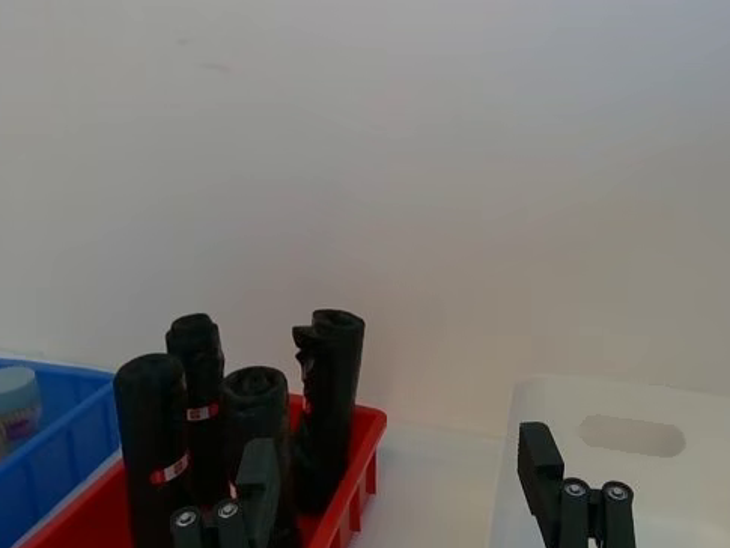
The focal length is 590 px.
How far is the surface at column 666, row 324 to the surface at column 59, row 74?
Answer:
25.0 in
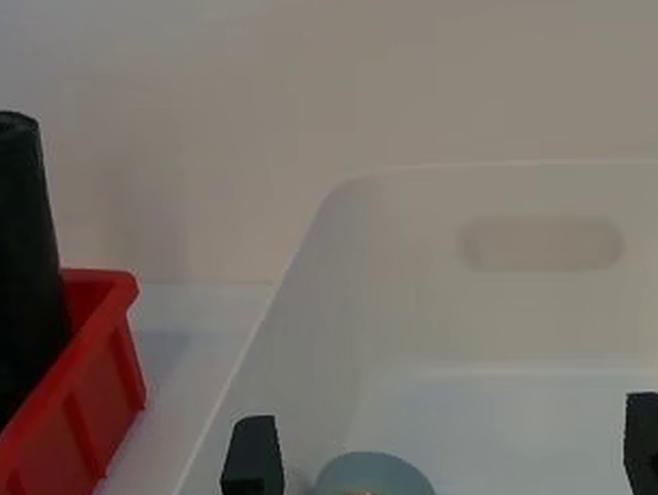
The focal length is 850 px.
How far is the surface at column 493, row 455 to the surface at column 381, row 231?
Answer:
4.5 in
